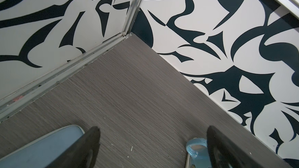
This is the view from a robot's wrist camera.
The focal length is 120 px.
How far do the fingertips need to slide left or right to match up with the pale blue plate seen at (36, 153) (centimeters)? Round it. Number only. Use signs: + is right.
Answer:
-19
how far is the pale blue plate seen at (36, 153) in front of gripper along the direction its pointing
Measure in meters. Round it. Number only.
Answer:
0.05
